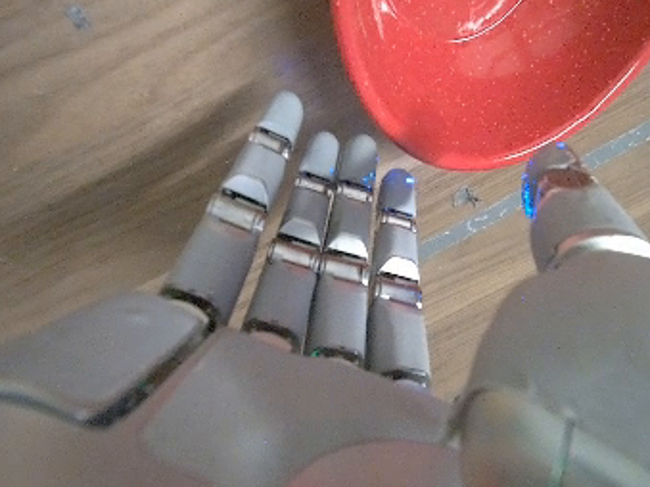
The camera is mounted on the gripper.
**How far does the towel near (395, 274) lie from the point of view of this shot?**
not in view

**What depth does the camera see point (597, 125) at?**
about 27.8 cm

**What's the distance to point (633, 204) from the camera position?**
about 35.1 cm

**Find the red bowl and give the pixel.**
(526, 12)

